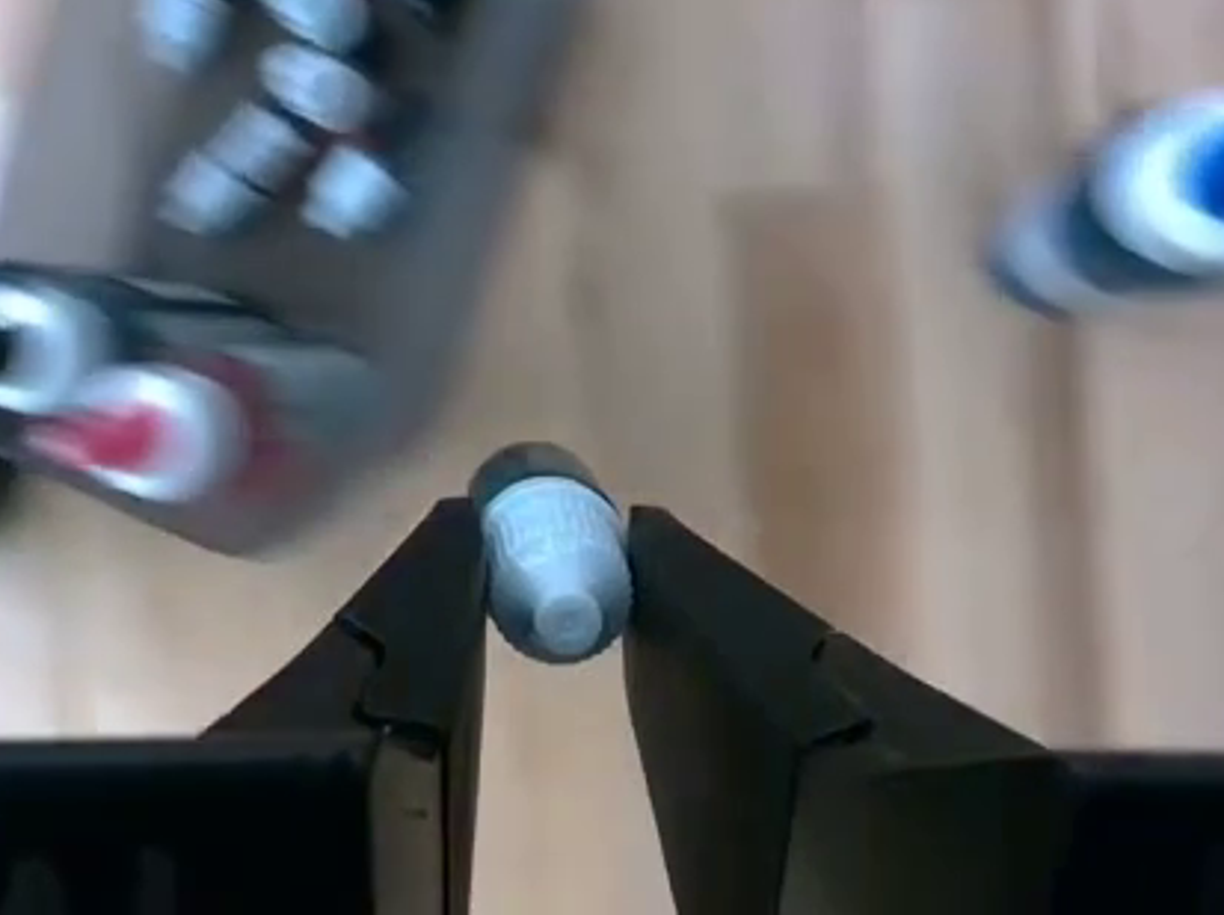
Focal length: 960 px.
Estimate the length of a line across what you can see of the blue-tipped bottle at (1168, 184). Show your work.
Physical size ≈ 3.2 cm
Edges: (1148, 114), (1199, 290)
Apparent size = √((1199 - 1148)² + (290 - 114)²) = 183 px
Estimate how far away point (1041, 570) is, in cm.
24.5
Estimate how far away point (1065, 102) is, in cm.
24.2
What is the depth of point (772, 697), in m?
0.064
